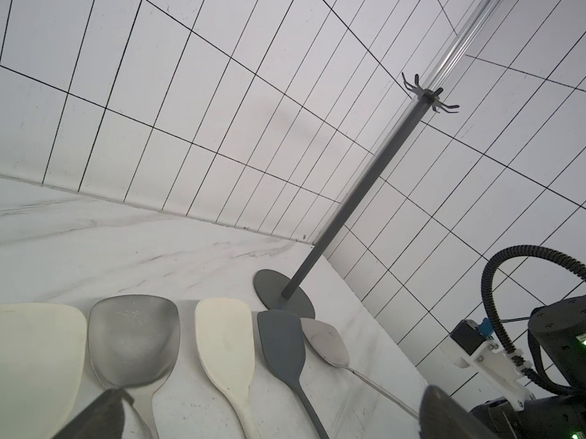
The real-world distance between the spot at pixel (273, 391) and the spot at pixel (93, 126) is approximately 46.2 cm.
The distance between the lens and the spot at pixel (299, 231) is 93.7 cm.
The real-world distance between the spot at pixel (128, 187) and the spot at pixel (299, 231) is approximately 51.6 cm.
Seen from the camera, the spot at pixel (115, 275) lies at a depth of 38.3 cm.
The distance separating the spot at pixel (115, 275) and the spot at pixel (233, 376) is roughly 19.8 cm.
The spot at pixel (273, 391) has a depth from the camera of 40.2 cm.
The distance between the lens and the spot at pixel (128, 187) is 55.0 cm.
